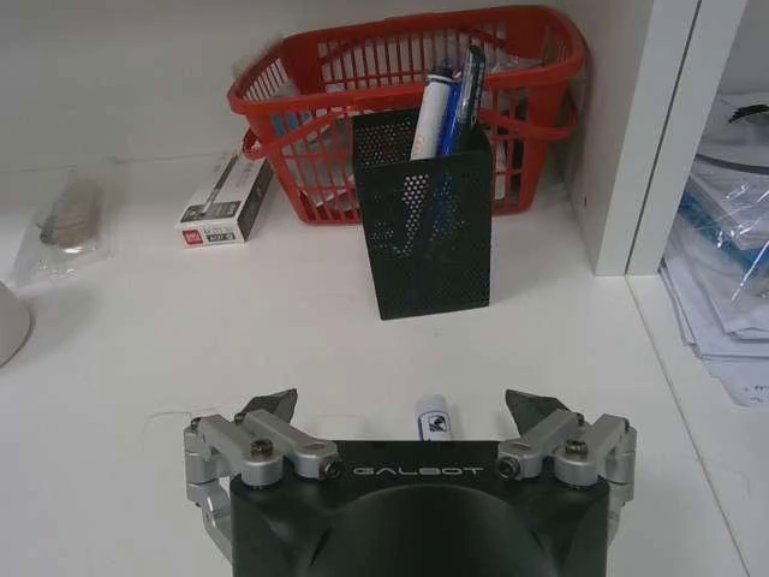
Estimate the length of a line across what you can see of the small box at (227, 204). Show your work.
Physical size: about 5.4 cm
Edge pixels: (204, 193), (256, 219)
Apparent size = sqrt((256 - 204)^2 + (219 - 193)^2) = 58 px
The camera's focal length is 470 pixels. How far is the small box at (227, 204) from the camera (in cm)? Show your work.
Distance from the camera = focal length * physical size / apparent size = 470 * 5.4 / 58 = 43.8 cm
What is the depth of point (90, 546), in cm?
22.6
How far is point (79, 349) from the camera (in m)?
0.33
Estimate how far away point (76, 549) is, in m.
0.23
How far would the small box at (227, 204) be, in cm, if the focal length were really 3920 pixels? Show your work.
Distance from the camera = focal length * physical size / apparent size = 3920 * 5.4 / 58 = 365.0 cm
